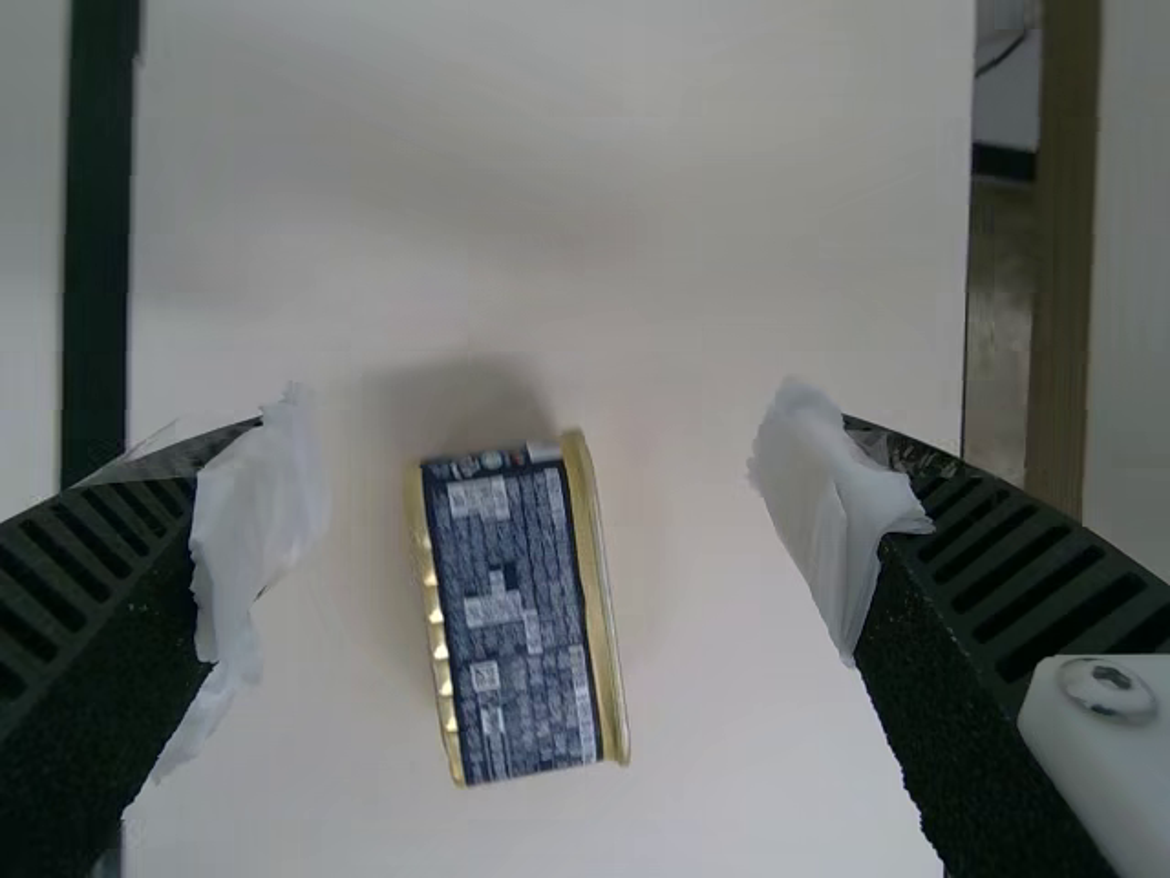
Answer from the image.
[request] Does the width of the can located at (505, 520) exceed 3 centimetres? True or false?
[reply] True.
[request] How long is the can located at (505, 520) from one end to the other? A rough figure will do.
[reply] 9 centimetres.
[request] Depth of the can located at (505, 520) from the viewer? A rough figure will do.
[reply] 19 centimetres.
